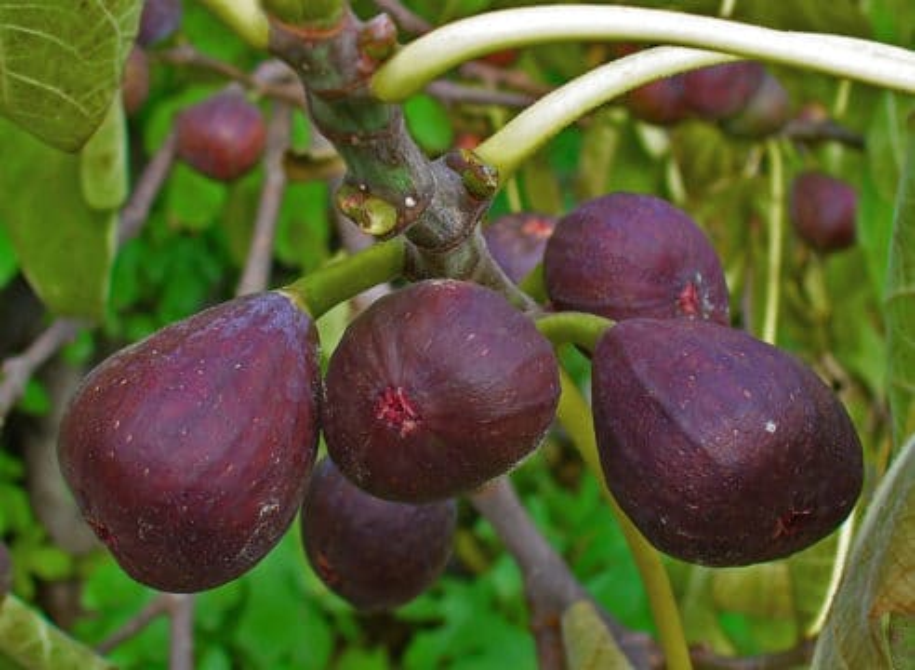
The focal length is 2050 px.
The object referred to as the cluster of figs at pixel <456, 417> is roughly 5 inches long.
